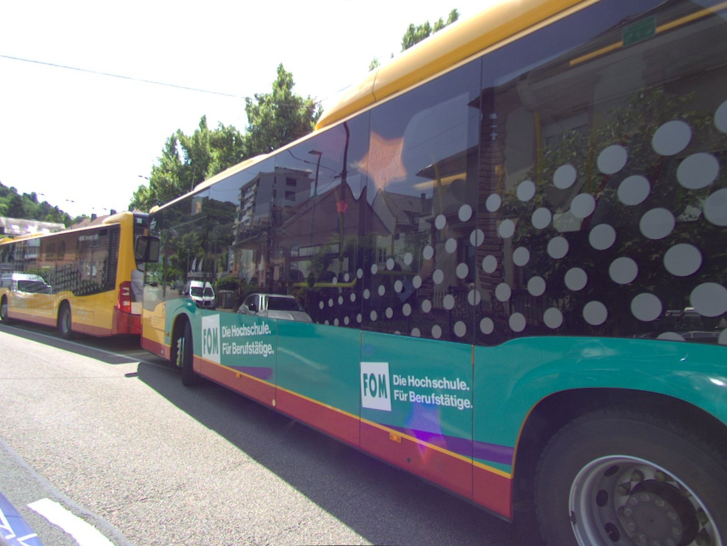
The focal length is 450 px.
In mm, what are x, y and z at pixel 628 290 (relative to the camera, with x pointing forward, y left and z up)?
(1906, -1090, -69)

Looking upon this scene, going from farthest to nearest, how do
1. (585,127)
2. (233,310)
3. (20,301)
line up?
(20,301), (233,310), (585,127)

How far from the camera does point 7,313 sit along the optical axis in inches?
593

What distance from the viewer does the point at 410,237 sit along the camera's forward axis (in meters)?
2.98

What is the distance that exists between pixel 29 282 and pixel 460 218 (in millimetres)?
15176

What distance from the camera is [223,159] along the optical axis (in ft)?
20.4

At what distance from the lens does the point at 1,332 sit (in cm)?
1080

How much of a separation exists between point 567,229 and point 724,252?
582 mm

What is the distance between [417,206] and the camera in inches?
237

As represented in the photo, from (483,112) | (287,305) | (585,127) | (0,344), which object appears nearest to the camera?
(585,127)

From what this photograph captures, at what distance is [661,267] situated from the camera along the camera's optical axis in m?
1.86

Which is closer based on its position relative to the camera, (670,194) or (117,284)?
(670,194)

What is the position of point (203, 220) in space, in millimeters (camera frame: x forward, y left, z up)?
(6862, 2456, 777)

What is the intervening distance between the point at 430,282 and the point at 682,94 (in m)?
1.49

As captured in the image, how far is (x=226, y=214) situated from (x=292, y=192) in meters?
1.75

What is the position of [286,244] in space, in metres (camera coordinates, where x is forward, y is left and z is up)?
(9.13, 1.58, 0.57)

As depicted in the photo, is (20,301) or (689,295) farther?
(20,301)

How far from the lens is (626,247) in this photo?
6.34 ft

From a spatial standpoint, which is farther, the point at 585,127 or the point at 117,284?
the point at 117,284

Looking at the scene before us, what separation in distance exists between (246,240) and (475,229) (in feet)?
25.5

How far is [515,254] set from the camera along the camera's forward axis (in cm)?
239

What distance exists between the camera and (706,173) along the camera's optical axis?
1.77 m

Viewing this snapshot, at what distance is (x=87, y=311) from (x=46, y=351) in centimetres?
239
